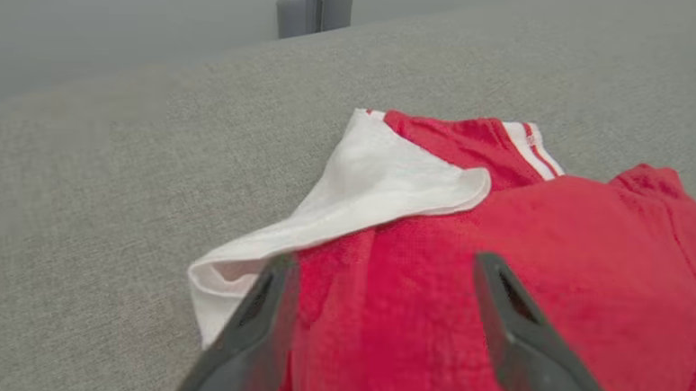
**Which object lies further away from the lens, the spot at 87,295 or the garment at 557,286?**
The spot at 87,295 is the farther one.

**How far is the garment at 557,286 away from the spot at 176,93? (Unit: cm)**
Best guess: 24.7 cm.

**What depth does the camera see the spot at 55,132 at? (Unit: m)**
It's roughly 0.260 m from the lens.

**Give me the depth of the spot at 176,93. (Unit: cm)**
The depth is 28.8 cm.

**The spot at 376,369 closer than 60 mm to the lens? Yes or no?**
no

